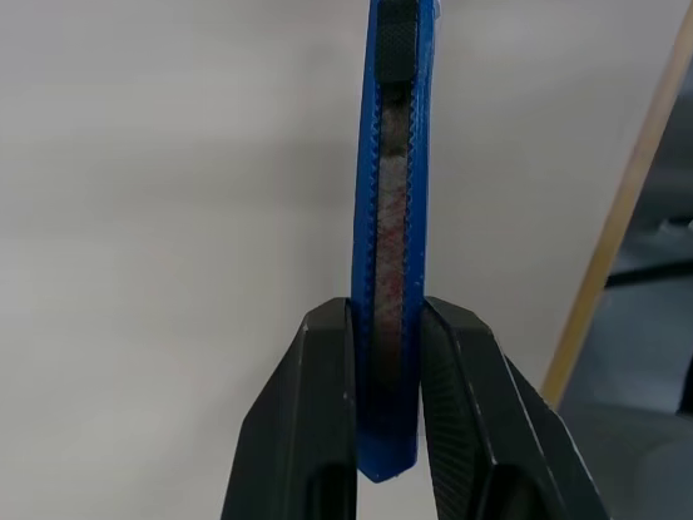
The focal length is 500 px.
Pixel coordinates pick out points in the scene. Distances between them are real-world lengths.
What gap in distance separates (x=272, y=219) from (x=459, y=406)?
0.07 metres

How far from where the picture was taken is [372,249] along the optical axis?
0.292 ft

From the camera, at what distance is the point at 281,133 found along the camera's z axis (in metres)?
0.12

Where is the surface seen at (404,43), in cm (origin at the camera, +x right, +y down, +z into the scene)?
(1.1, -4.1, 9.3)

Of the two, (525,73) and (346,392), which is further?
(525,73)

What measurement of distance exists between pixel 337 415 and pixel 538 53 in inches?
3.93

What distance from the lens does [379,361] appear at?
0.09 meters

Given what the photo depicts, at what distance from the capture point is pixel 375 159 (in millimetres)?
92

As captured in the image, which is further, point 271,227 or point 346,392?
point 271,227

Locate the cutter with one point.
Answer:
(390,201)

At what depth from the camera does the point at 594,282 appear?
121 millimetres

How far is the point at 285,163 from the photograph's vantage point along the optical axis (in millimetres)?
118

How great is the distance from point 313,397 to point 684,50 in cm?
11.9

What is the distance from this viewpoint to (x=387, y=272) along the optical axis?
0.09m

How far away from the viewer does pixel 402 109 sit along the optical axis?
0.09 meters

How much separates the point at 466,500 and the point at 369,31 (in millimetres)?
84

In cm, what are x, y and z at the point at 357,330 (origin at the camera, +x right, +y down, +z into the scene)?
(0.2, 1.2, 8.7)
